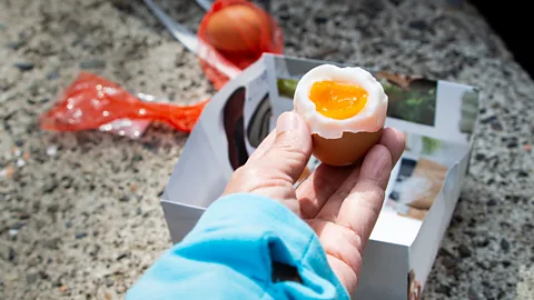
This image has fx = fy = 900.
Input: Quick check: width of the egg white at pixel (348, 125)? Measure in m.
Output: 0.045 metres.
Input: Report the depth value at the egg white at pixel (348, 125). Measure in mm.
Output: 433 millimetres.
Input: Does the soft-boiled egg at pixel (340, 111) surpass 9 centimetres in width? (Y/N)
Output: N.
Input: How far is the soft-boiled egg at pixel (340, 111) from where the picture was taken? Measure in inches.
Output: 17.5 inches.
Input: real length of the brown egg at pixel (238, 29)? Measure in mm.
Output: 48 millimetres.
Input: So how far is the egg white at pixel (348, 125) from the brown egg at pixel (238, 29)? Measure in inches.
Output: 8.8 inches.
